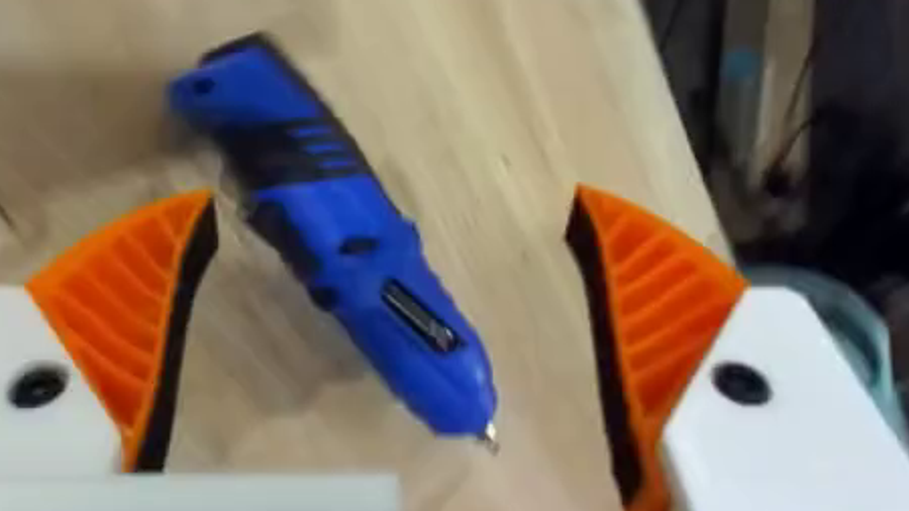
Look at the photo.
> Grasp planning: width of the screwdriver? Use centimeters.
5
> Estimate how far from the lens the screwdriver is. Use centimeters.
28
